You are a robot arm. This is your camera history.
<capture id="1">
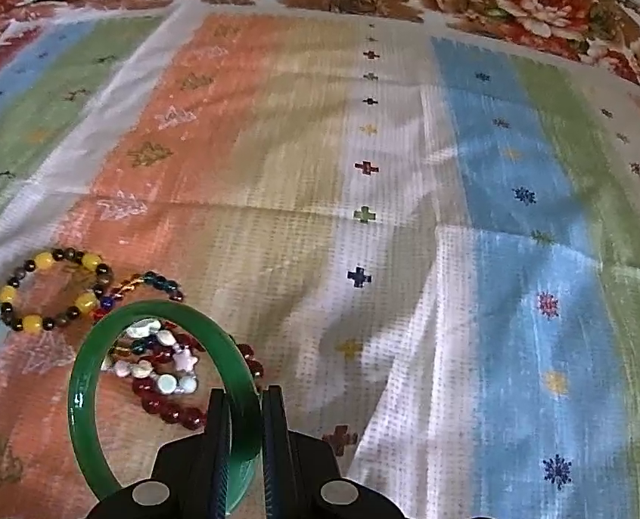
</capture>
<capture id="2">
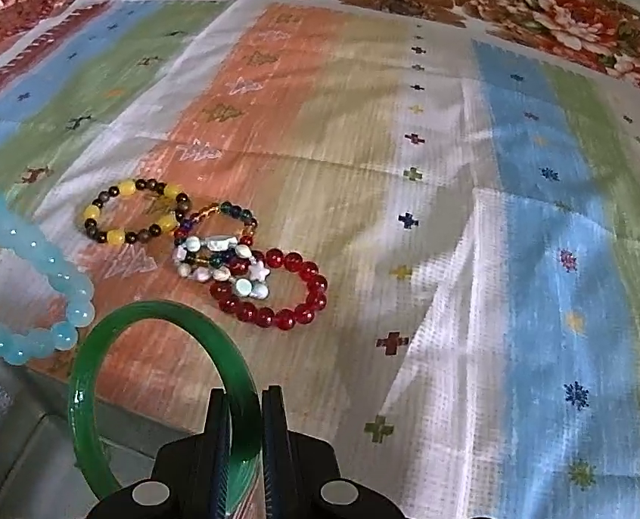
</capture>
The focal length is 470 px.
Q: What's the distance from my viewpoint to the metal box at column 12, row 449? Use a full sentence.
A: The metal box at column 12, row 449 has a depth from the camera of 0.198 m.
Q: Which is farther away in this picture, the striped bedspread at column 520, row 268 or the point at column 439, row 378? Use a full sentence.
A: Comparing how far the striped bedspread at column 520, row 268 and the point at column 439, row 378 are from the camera, the farther is the striped bedspread at column 520, row 268.
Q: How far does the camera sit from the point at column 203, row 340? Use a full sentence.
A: Seen from the camera, the point at column 203, row 340 lies at a depth of 0.120 m.
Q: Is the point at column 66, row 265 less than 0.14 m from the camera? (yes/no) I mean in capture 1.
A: no
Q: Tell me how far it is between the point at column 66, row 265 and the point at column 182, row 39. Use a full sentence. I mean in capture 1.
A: In the real scene, the point at column 66, row 265 and the point at column 182, row 39 are separated by 0.386 m, point to point.
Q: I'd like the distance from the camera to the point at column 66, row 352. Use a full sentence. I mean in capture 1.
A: The camera's distance to the point at column 66, row 352 comes out to 0.261 m.
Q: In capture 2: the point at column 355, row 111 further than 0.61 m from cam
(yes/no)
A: no
